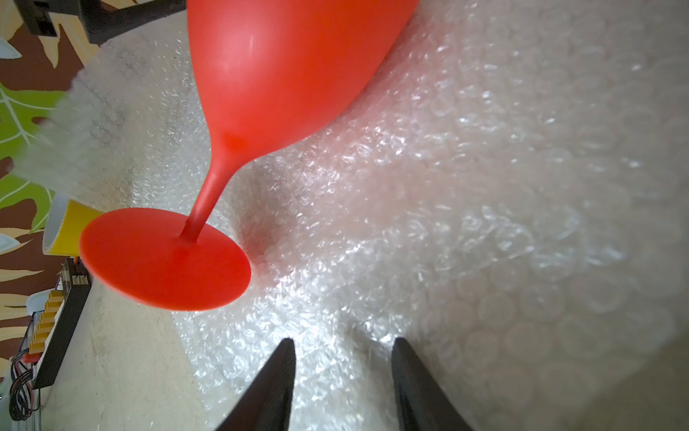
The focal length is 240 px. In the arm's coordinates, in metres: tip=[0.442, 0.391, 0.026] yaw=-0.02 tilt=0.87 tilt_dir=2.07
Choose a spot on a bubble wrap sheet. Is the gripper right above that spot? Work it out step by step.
Bubble wrap sheet: pixel (474, 220)
Spot straight below the gripper: (357, 346)
Offset right in the image ≈ 0.050 m
Offset up in the image ≈ 0.046 m
Image right, in the arm's axes = (cos(yaw), sin(yaw)) = (cos(-0.02), sin(-0.02)) = (1.000, -0.020)
Image up, in the arm's axes = (-sin(yaw), cos(yaw)) = (0.020, 1.000)
Move = offset right × image right + offset up × image up = 0.050 × (1.000, -0.020) + 0.046 × (0.020, 1.000) = (0.051, 0.045) m
Goal = tip + move = (0.442, 0.391) + (0.051, 0.045) = (0.493, 0.436) m
Length of the move = √(0.051² + 0.045²) = 0.068 m
Lined up (within 0.02 m)? 0.068 ≥ 0.02, so no
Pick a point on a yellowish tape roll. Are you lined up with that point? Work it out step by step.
Yellowish tape roll: pixel (70, 216)
Spot straight below the gripper: (357, 346)
Offset right in the image ≈ -0.307 m
Offset up in the image ≈ 0.084 m
Image right, in the arm's axes = (cos(yaw), sin(yaw)) = (cos(-0.02), sin(-0.02)) = (1.000, -0.020)
Image up, in the arm's axes = (-sin(yaw), cos(yaw)) = (0.020, 1.000)
Move = offset right × image right + offset up × image up = -0.307 × (1.000, -0.020) + 0.084 × (0.020, 1.000) = (-0.305, 0.090) m
Goal = tip + move = (0.442, 0.391) + (-0.305, 0.090) = (0.137, 0.481) m
Length of the move = √((-0.305)² + 0.090²) = 0.318 m
Lined up (within 0.02 m)? 0.318 ≥ 0.02, so no
